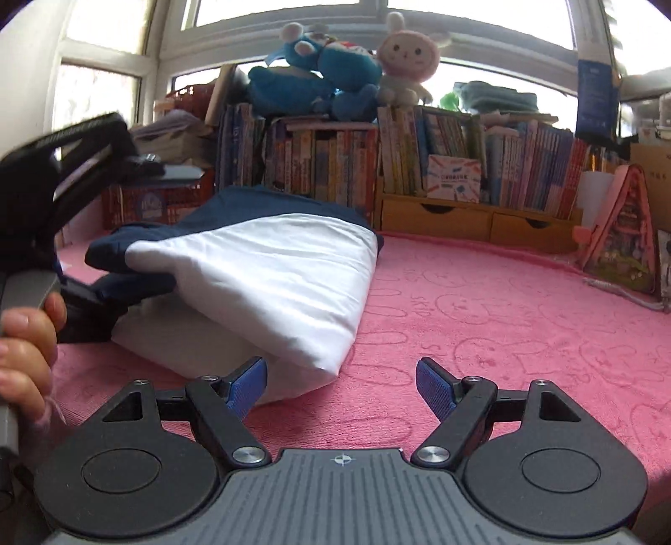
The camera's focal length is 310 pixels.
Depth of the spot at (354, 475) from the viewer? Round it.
Around 5cm.
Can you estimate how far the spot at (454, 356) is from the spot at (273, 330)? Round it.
~15cm
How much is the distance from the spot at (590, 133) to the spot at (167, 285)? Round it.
Roughly 86cm.
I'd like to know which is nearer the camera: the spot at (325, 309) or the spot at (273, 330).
The spot at (273, 330).
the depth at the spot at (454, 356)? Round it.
Close to 23cm.
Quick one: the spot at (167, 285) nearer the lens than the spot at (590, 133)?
Yes.
